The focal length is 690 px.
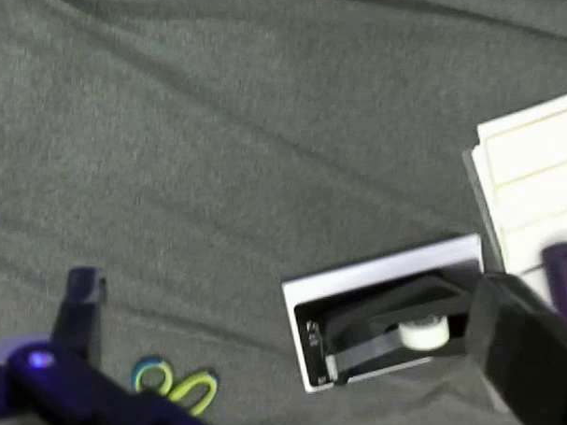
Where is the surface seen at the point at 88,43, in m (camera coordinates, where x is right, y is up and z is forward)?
(-0.167, 0.146, 0.573)

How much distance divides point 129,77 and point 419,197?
0.30 m

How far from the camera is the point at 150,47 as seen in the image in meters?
0.59

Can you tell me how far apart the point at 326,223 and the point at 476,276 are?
0.539 feet

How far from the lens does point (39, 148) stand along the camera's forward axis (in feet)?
1.94

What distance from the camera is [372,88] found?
2.132ft

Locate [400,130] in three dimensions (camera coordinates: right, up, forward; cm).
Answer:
(10.6, 7.7, 67.0)

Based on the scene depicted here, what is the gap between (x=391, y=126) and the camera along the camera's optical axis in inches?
26.24

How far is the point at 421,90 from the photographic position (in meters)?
0.66

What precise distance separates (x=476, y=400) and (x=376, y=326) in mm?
200

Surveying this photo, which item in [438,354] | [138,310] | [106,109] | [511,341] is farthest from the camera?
[438,354]

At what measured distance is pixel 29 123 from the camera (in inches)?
22.92

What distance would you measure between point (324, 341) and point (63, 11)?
379 millimetres

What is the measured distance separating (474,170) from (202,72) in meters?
0.28

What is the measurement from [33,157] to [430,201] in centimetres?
38.2

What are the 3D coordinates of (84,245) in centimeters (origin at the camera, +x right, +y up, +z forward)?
(-18.7, -3.1, 62.7)

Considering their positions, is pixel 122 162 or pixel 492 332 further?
pixel 122 162

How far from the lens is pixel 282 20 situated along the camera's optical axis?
609mm

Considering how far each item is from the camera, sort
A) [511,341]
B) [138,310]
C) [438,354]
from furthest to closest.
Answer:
[438,354]
[138,310]
[511,341]

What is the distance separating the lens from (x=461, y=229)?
2.357ft

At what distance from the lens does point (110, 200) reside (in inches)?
24.43

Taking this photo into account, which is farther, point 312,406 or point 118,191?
point 312,406
